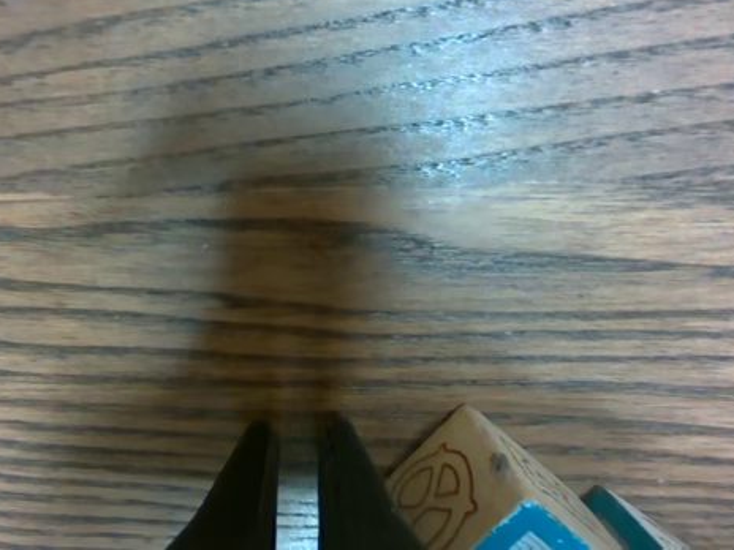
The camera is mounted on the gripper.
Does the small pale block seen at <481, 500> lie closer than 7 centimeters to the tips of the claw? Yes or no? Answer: Yes.
